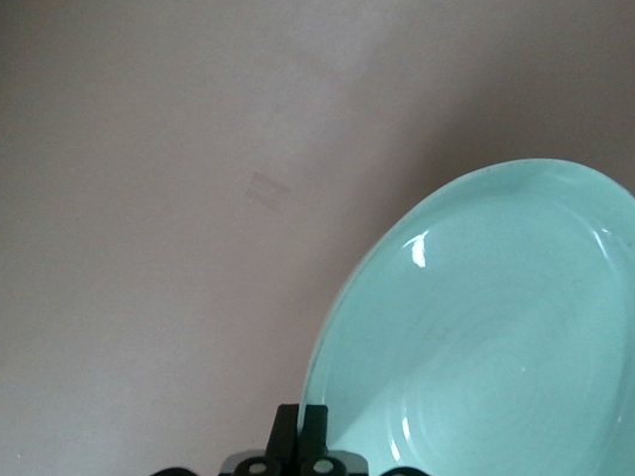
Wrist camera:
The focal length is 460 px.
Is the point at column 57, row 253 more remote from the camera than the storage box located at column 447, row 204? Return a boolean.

not found

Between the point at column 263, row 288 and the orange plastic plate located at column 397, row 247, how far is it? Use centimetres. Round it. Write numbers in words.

no orange plastic plate in this image

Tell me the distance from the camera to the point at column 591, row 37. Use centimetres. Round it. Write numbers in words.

twenty-eight centimetres

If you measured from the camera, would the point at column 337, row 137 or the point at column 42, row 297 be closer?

the point at column 337, row 137

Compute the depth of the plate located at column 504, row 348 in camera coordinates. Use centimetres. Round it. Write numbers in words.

eighteen centimetres

